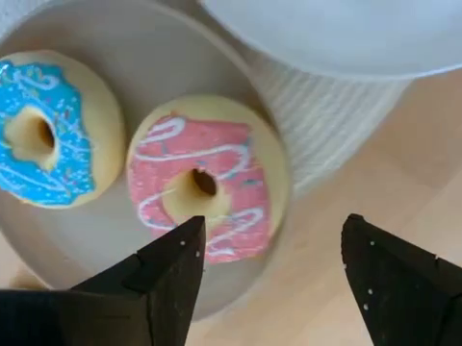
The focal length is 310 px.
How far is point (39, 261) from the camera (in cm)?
20.4
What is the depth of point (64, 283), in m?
0.205
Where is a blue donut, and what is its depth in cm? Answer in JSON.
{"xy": [18, 86], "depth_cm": 14.8}
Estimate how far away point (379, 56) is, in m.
0.128
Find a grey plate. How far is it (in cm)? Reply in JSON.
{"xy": [158, 56], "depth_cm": 15.8}
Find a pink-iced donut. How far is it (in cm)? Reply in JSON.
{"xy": [207, 164], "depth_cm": 14.0}
